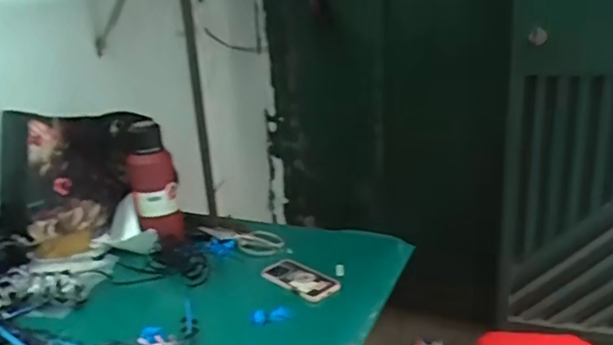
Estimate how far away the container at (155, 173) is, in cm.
129.0
